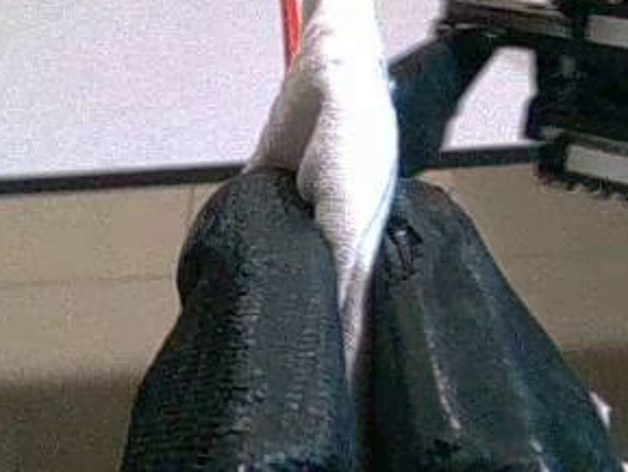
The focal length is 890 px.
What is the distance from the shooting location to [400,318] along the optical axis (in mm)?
70

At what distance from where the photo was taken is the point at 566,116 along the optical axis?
0.25 metres

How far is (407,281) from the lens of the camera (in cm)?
7.2

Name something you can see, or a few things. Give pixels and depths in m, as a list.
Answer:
- cloth [340, 90]: 0.087 m

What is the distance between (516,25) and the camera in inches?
9.65

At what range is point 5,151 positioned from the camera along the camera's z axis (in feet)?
1.97

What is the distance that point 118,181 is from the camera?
57.8 centimetres

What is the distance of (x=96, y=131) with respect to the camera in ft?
2.02
